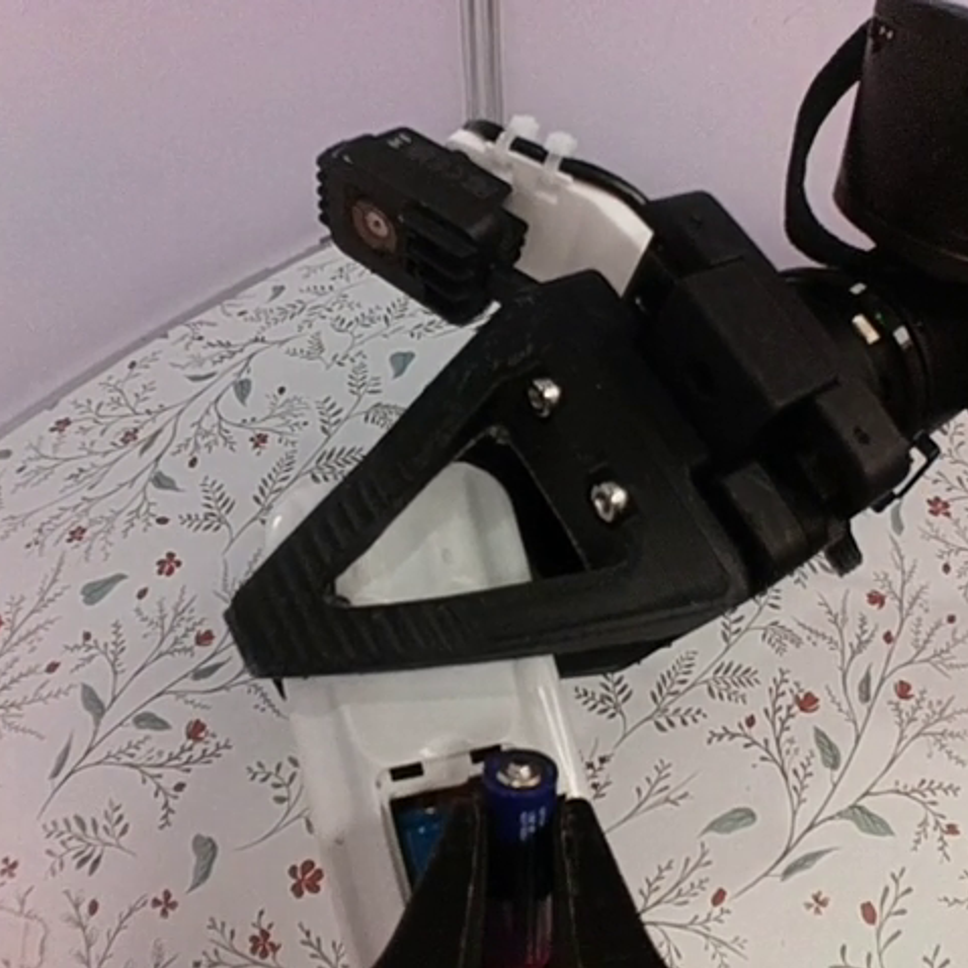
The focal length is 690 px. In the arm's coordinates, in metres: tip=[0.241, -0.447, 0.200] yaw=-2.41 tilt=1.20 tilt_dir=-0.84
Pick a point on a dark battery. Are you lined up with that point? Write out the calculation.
Dark battery: at (517, 778)
Going straight down, the gripper lands at: (521, 834)
Error right in the image ≈ -0.001 m
Error up in the image ≈ 0.005 m
Image right, in the arm's axes = (cos(yaw), sin(yaw)) = (cos(-2.41), sin(-2.41)) = (-0.744, -0.668)
Image up, in the arm's axes = (-sin(yaw), cos(yaw)) = (0.668, -0.744)
Move = error right × image right + error up × image up = -0.001 × (-0.744, -0.668) + 0.005 × (0.668, -0.744) = (0.004, -0.003) m
Target = tip + move = (0.241, -0.447) + (0.004, -0.003) = (0.245, -0.450) m
Distance to move = √(0.004² + (-0.003)²) = 0.005 m
Lined up (within 0.02 m)? 0.005 < 0.02, so yes
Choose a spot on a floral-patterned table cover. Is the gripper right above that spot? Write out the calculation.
Floral-patterned table cover: at (833, 774)
Going straight down, the gripper lands at: (521, 834)
Error right in the image ≈ 0.148 m
Error up in the image ≈ 0.070 m
Image right, in the arm's axes = (cos(yaw), sin(yaw)) = (cos(-2.41), sin(-2.41)) = (-0.744, -0.668)
Image up, in the arm's axes = (-sin(yaw), cos(yaw)) = (0.668, -0.744)
Move = error right × image right + error up × image up = 0.148 × (-0.744, -0.668) + 0.070 × (0.668, -0.744) = (-0.063, -0.151) m
Target = tip + move = (0.241, -0.447) + (-0.063, -0.151) = (0.178, -0.598) m
Distance to move = √((-0.063)² + (-0.151)²) = 0.164 m
Lined up (within 0.02 m)? 0.164 ≥ 0.02, so no
